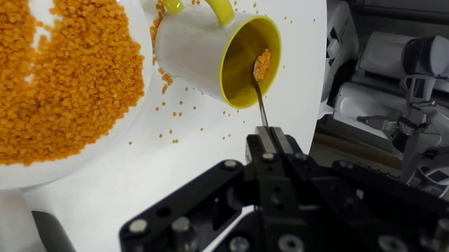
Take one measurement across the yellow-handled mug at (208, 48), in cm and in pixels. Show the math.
Actual size ≈ 7.4 cm
Edges: (191, 83), (230, 5)
Size in the image = √((230 − 191)² + (83 − 5)²) = 87 px
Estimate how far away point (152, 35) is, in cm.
25.7
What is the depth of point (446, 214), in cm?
8.8
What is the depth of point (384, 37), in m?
1.61
